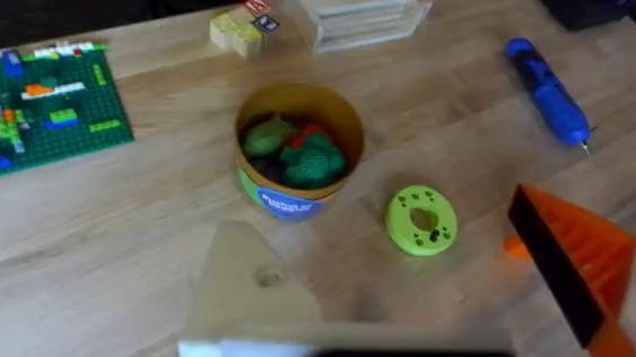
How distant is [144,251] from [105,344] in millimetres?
93

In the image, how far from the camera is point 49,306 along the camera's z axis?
391 millimetres

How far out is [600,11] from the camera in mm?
761

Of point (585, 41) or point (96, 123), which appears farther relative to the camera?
point (585, 41)

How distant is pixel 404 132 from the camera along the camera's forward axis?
0.582 metres

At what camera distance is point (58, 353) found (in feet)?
1.230

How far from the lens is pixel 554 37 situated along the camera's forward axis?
2.522ft

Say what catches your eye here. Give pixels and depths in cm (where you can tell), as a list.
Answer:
- bare white holder (258, 295)
- bucket (304, 89): 46.4 cm

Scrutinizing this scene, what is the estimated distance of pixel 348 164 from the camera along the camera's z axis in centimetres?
45.0

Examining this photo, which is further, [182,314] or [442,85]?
[442,85]

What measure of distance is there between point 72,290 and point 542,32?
2.779ft

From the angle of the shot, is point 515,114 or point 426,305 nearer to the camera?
point 426,305

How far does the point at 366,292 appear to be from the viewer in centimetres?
46.0

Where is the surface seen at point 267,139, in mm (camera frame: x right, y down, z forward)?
(-53, -41, 433)

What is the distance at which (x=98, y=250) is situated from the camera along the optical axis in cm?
42.4

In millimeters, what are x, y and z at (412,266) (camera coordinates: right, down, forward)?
(113, 104, 487)

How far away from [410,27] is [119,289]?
22.05 inches

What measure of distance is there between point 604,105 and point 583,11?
0.605 feet
